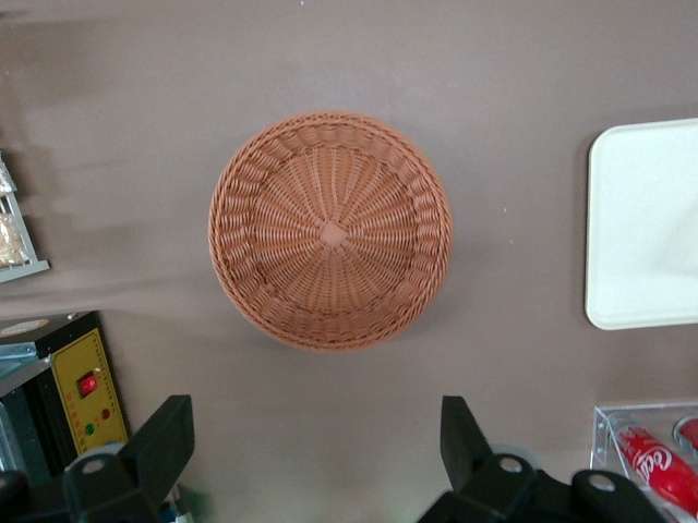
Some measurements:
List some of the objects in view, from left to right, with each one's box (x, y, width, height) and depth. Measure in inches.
black and yellow machine: [0, 312, 129, 173]; 19.9 in
clear plastic snack bag: [0, 212, 28, 56]; 21.5 in
gray metal rack: [0, 150, 49, 132]; 21.3 in
clear plastic snack bag: [0, 151, 13, 45]; 20.9 in
round wicker basket: [208, 111, 245, 240]; 21.7 in
white plastic tray: [586, 119, 112, 211]; 21.9 in
clear plastic container: [590, 402, 108, 121]; 23.8 in
red coca-cola bottle: [617, 426, 81, 92]; 20.0 in

